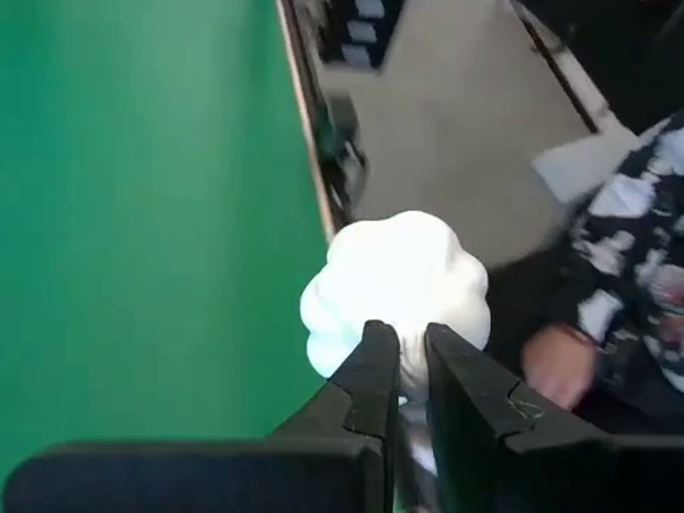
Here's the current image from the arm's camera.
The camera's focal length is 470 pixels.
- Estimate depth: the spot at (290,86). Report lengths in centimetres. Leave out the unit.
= 49.3
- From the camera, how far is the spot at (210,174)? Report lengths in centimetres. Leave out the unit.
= 40.7
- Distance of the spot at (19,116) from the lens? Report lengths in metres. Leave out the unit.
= 0.384
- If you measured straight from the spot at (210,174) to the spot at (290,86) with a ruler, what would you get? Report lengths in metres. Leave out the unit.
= 0.150
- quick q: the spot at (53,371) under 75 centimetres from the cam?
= Yes.
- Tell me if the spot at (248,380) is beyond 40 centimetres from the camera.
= No.
